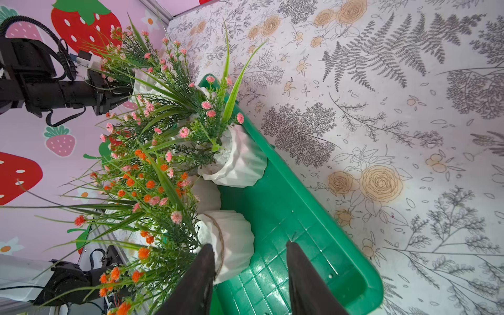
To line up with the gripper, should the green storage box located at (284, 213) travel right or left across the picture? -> Left
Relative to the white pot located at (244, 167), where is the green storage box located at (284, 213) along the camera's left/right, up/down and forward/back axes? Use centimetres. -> Right: 5.8 cm / down: 6.3 cm / forward: 1.2 cm
